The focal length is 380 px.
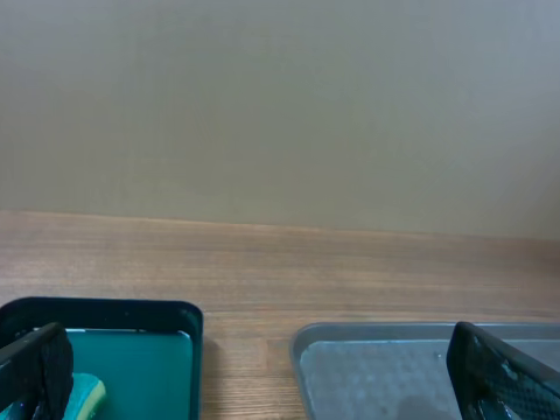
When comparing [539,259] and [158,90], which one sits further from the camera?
[539,259]

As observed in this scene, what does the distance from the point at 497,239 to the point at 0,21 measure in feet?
2.855

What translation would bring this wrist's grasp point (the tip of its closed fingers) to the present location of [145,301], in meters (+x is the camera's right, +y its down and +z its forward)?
(-0.128, 0.057, 0.273)

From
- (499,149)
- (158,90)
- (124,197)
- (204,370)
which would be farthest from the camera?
(499,149)

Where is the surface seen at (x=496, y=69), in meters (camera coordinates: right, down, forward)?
(0.337, -0.220, 0.605)

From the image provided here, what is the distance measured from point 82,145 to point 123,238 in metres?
0.153

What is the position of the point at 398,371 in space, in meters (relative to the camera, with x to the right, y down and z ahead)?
(0.120, 0.164, 0.388)

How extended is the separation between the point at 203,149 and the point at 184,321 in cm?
29.1

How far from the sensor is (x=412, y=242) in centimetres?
67.8

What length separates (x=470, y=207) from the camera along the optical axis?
711mm

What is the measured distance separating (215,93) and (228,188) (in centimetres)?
15.1

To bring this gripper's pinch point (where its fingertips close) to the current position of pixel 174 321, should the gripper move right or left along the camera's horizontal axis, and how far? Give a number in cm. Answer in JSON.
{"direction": "left", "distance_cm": 10.2}

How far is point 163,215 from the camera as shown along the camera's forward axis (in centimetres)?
62.1

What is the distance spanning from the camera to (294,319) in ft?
1.455

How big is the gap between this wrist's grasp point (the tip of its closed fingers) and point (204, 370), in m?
0.292

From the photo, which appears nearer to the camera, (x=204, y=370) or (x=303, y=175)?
(x=204, y=370)

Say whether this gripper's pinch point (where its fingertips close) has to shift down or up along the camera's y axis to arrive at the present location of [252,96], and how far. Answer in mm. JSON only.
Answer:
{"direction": "up", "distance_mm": 203}

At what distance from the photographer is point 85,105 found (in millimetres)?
528

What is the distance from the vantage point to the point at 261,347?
1.293 ft

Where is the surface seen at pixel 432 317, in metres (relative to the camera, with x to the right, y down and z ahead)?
(0.190, 0.135, 0.482)

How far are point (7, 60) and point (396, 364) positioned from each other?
0.612 metres

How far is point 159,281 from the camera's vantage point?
47.1 centimetres

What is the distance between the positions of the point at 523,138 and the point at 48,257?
76.9 cm

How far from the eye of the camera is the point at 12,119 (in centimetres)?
51.9

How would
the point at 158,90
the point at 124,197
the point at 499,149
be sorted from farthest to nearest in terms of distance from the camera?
the point at 499,149 > the point at 124,197 > the point at 158,90

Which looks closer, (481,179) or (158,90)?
(158,90)

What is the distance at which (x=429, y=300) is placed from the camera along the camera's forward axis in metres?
0.516
